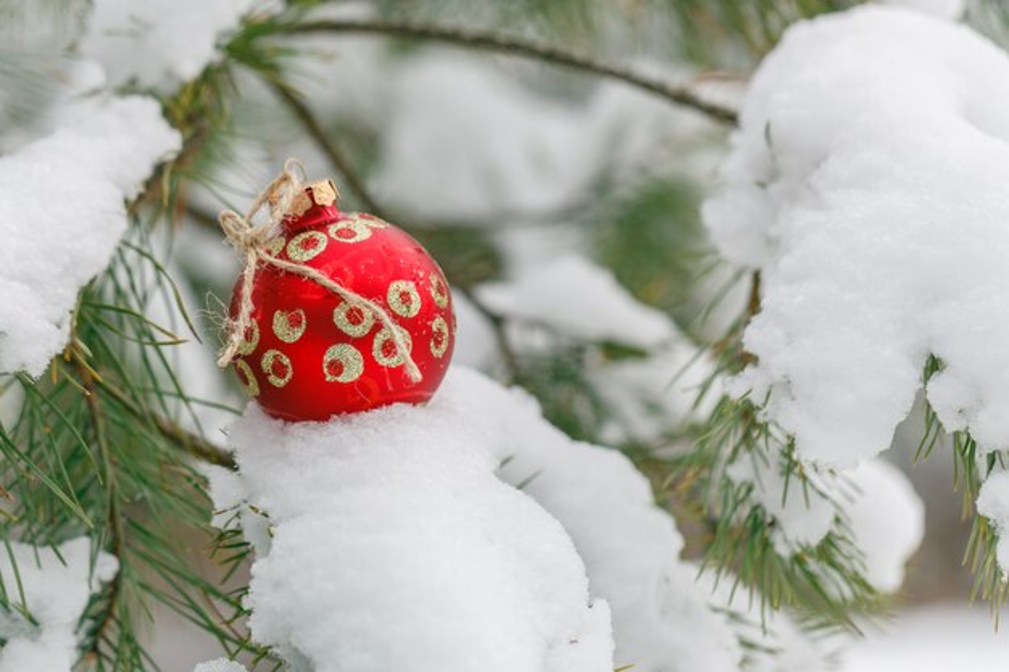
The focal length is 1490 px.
**Question:** In terms of depth, which comes first from the camera: the pine branch at (523, 52) or the red christmas ornament?
**Answer:** red christmas ornament

**Question:** Taking 600 mm as the threshold, is the twine bow beyond it from the camera?
**Answer:** No

**Question:** distance from camera to the point at (634, 384)? Measure in mm.
**Answer:** 611

